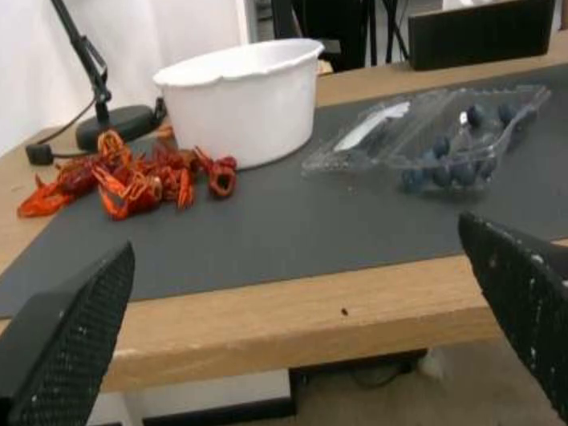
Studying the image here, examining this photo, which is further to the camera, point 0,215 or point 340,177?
point 0,215

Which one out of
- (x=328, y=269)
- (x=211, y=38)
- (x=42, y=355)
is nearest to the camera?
(x=42, y=355)

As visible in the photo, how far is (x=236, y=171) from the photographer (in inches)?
18.92

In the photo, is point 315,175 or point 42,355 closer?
point 42,355

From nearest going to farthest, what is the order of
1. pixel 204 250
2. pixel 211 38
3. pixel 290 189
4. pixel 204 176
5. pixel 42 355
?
1. pixel 42 355
2. pixel 204 250
3. pixel 290 189
4. pixel 204 176
5. pixel 211 38

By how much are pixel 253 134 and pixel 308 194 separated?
96 mm

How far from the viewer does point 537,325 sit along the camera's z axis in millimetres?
91

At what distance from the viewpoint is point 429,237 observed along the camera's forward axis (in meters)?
0.318

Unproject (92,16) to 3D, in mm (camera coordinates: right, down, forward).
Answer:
(-405, -313, 797)

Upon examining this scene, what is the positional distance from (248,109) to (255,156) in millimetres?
47

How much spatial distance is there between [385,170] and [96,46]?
687 millimetres

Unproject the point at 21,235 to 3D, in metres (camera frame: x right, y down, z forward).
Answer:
(-0.306, 0.020, 0.435)

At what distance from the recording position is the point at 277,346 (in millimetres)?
257

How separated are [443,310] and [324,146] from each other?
25.5 centimetres

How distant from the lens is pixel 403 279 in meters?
0.282

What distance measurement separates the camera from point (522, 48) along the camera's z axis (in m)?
0.713

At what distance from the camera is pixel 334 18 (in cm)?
258.8

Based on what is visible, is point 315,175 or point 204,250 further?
point 315,175

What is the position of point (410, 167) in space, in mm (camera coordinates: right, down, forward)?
(117, -32, 369)

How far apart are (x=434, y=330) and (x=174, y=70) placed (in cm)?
45.4

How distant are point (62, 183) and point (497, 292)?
50.0 centimetres

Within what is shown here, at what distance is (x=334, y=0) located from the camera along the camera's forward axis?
2571 millimetres

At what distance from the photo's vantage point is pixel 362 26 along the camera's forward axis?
2.530 metres
